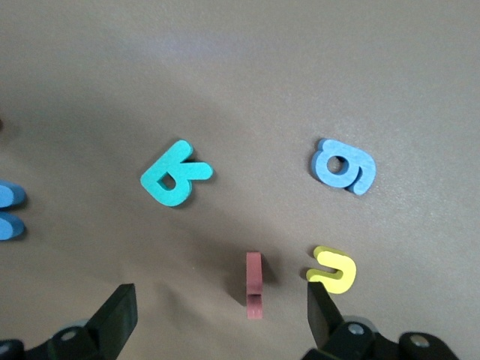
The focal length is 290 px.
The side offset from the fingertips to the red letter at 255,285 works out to 1.8 cm right.
